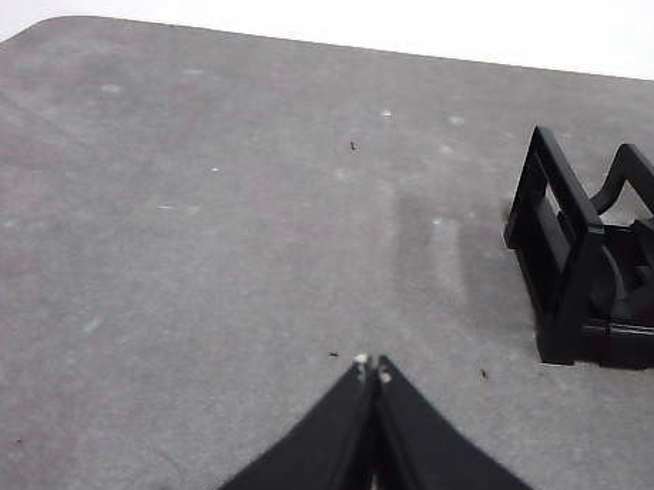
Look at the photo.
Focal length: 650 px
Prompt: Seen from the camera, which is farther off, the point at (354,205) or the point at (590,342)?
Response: The point at (354,205)

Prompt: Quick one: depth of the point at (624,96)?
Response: Around 0.672 meters

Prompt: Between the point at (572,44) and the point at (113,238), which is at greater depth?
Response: The point at (572,44)

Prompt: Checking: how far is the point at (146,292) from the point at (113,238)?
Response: Around 0.055 meters

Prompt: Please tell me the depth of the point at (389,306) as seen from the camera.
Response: Around 0.338 meters

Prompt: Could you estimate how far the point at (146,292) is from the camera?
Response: Around 0.333 meters

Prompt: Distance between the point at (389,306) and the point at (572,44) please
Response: Around 0.531 meters

